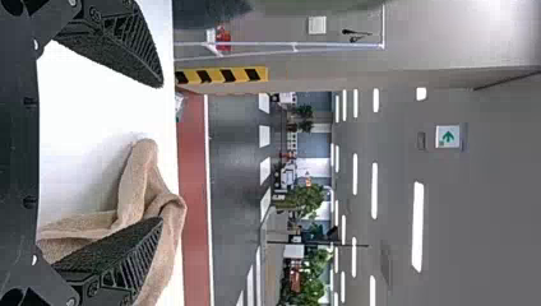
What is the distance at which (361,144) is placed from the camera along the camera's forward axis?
7759 millimetres

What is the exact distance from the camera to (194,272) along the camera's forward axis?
8.964 ft

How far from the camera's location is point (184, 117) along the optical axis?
2.529 metres

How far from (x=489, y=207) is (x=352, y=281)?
7.205m

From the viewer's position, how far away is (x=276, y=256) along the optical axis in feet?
29.843

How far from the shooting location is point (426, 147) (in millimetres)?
3655

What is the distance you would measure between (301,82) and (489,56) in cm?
128.2

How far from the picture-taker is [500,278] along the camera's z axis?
7.498 ft

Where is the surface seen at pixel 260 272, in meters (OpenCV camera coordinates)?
(-0.229, 2.853, 6.519)

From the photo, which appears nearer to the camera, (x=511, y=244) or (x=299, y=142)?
(x=511, y=244)

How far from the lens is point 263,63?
203.2 centimetres

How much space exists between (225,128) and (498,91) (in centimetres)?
299.5

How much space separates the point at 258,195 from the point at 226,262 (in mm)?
2681

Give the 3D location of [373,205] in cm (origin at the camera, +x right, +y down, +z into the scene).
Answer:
(233.2, 123.2, 626.8)

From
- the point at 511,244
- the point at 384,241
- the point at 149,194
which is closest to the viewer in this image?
the point at 149,194

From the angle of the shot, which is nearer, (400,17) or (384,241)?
(400,17)

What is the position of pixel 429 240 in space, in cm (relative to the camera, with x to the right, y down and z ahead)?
(206.6, 115.4, 356.8)

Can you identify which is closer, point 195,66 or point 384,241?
point 195,66

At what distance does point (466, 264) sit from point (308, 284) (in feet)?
28.444

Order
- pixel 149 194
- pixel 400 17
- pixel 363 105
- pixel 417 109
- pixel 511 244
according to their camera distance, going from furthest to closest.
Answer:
pixel 363 105, pixel 417 109, pixel 511 244, pixel 400 17, pixel 149 194

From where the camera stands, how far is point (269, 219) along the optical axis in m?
7.815

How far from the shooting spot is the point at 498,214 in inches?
90.90

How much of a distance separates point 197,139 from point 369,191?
5.251 m
